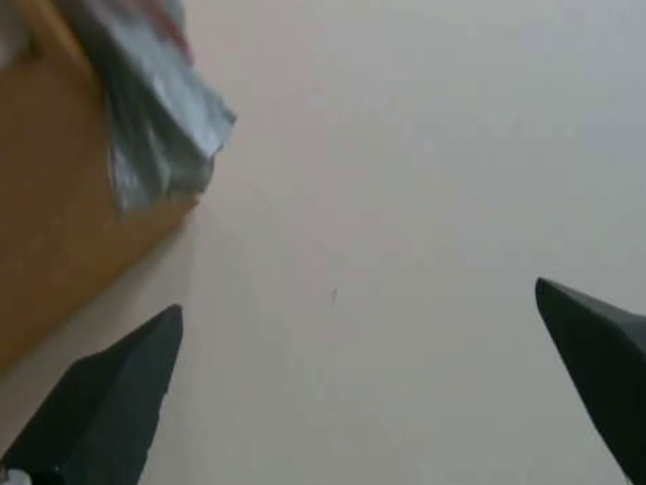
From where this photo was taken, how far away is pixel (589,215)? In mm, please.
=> roughly 599 millimetres
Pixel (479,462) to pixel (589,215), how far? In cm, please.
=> roughly 29.5 centimetres
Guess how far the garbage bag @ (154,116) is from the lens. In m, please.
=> roughly 0.317 metres
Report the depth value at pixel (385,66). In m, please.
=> roughly 0.631 metres
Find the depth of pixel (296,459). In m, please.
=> roughly 0.553 metres
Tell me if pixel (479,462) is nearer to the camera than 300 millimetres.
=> nope
